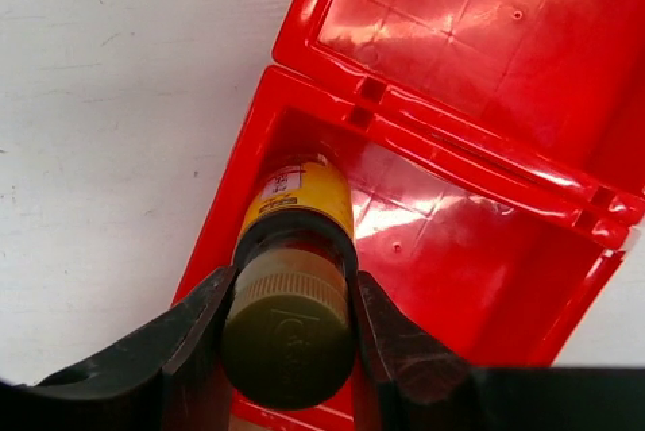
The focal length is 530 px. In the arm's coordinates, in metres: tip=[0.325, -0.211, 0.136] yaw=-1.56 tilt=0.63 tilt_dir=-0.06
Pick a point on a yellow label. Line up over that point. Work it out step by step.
Yellow label: at (313, 185)
Going straight down, the gripper lands at: (294, 280)
Gap right in the image ≈ 0.007 m
Gap up in the image ≈ 0.021 m
Image right, in the arm's axes = (cos(yaw), sin(yaw)) = (cos(-1.56), sin(-1.56)) = (0.011, -1.000)
Image up, in the arm's axes = (-sin(yaw), cos(yaw)) = (1.000, 0.011)
Move = gap right × image right + gap up × image up = 0.007 × (0.011, -1.000) + 0.021 × (1.000, 0.011) = (0.021, -0.007) m
New position = tip + move = (0.325, -0.211) + (0.021, -0.007) = (0.346, -0.218) m
Distance to move = √(0.021² + (-0.007)²) = 0.022 m
Lined up before the move (within 0.02 m)? 0.022 ≥ 0.02, so no
